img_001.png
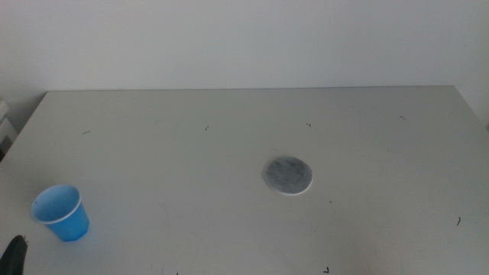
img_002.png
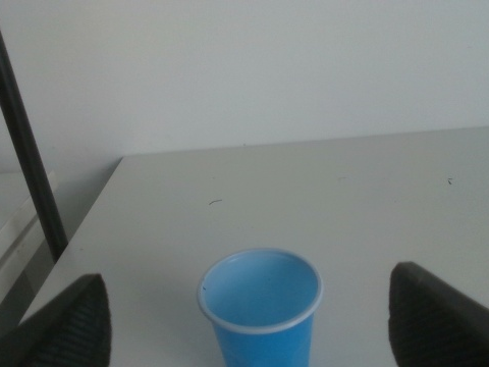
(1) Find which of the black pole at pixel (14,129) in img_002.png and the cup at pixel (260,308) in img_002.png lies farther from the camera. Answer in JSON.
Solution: {"estimate": "black pole"}
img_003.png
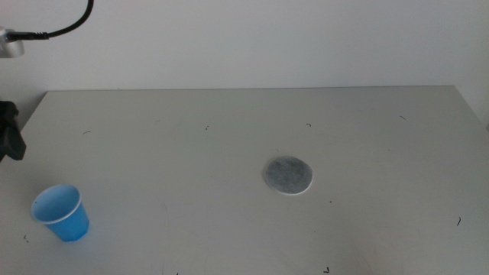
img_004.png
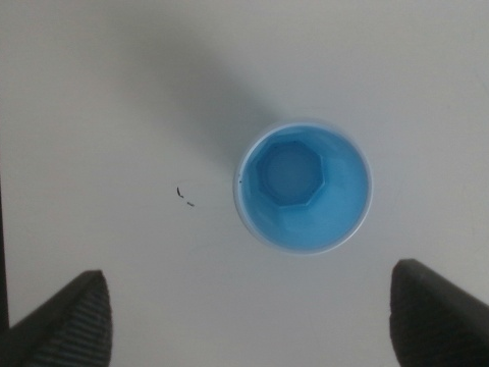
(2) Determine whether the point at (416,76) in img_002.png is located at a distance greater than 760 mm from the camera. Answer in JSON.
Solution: {"estimate": false}
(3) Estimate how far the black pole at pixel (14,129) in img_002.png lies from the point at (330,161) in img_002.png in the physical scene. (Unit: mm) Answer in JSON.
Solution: {"estimate_mm": 372}
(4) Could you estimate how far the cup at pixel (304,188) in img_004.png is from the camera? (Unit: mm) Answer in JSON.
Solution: {"estimate_mm": 314}
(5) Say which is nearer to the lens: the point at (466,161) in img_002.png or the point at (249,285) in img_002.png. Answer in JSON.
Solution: {"estimate": "point at (249,285) in img_002.png"}
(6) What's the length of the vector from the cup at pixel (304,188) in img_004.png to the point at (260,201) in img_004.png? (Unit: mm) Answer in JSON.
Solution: {"estimate_mm": 35}
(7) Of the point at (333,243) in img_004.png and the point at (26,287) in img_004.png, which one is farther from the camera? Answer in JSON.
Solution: {"estimate": "point at (26,287) in img_004.png"}
